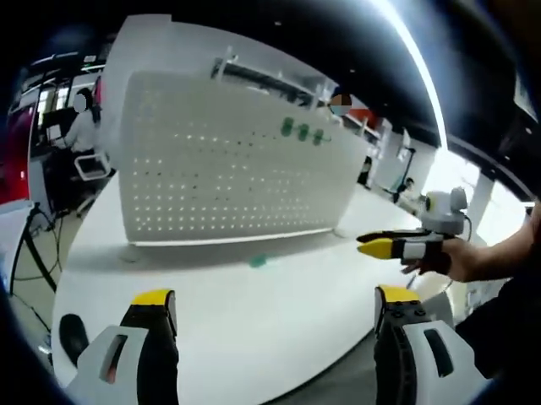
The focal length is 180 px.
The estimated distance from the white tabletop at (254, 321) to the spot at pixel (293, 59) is 361 cm.
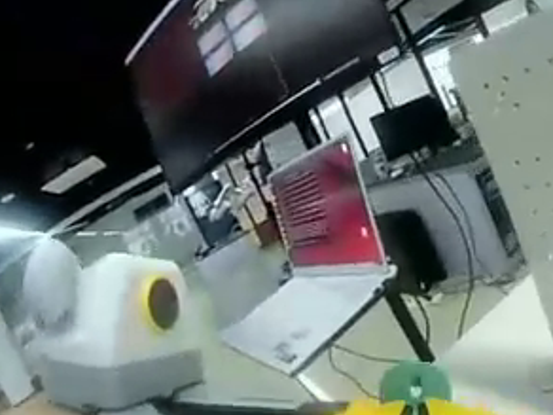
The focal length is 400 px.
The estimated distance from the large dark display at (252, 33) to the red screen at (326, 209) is 35 cm.
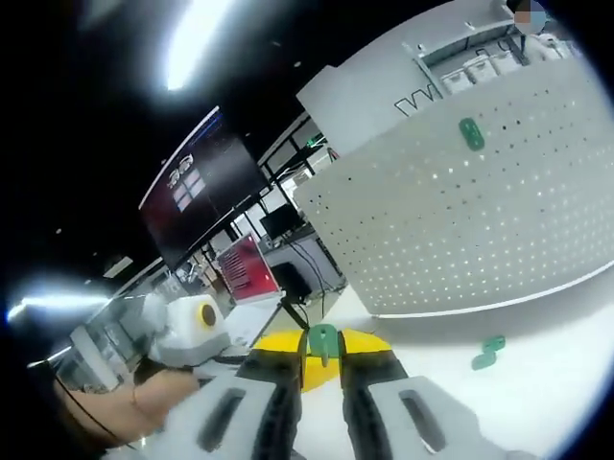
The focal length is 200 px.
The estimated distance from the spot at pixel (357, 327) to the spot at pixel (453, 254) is 32 cm.
